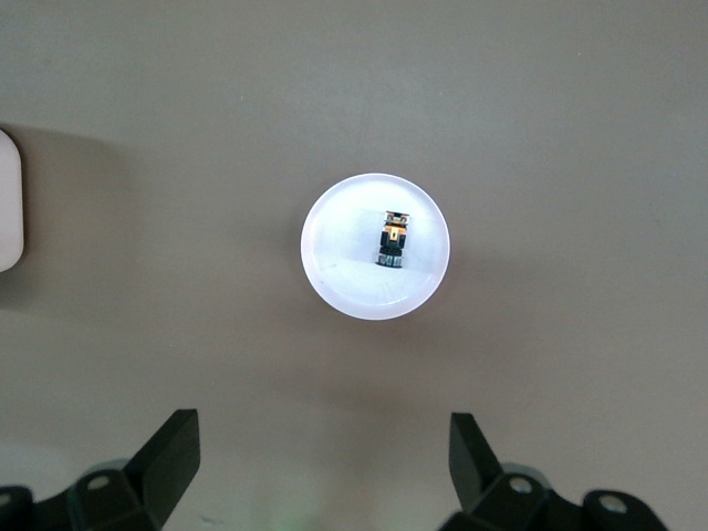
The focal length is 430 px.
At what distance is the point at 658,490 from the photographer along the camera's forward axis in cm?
59.4

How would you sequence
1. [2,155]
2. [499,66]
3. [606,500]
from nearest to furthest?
[606,500] < [499,66] < [2,155]

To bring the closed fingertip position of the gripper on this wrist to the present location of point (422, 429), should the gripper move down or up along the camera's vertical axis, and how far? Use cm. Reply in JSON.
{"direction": "down", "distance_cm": 16.9}

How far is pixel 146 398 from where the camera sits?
2.052 ft

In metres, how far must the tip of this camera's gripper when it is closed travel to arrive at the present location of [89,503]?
0.083

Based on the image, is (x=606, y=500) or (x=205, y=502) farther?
(x=205, y=502)

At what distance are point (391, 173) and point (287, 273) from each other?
18.7 centimetres

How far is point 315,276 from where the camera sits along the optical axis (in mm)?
553

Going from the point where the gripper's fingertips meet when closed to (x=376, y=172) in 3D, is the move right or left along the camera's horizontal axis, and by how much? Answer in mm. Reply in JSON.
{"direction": "right", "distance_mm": 35}

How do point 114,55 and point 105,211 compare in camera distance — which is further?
point 105,211

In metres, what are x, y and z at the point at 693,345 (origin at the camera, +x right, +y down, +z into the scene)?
(0.432, 0.101, 0.545)

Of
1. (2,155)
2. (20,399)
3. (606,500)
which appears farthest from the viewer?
(20,399)

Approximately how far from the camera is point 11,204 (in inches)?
21.55

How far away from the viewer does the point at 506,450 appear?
23.57 inches

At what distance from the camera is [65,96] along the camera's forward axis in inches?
21.16

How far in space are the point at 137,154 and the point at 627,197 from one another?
613 mm

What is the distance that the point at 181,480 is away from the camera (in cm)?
13.6

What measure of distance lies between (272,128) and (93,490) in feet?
1.581

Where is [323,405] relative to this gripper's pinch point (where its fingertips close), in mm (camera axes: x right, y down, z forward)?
(-36, 136, 441)

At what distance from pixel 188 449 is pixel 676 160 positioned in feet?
1.938

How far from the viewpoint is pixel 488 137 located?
510 millimetres

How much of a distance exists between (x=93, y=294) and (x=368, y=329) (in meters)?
0.388

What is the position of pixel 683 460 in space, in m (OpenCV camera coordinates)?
(0.446, 0.265, 0.581)

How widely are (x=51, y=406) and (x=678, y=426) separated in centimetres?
89.8

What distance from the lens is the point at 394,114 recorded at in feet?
1.681

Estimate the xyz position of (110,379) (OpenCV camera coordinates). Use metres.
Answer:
(-0.362, 0.165, 0.623)
